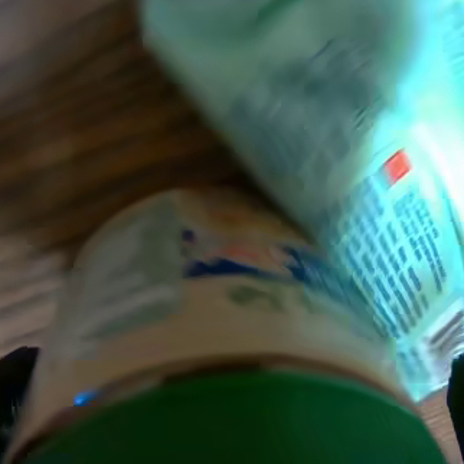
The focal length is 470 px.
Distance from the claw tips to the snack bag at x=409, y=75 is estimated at 7.0 cm.
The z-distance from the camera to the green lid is 5.3 cm.
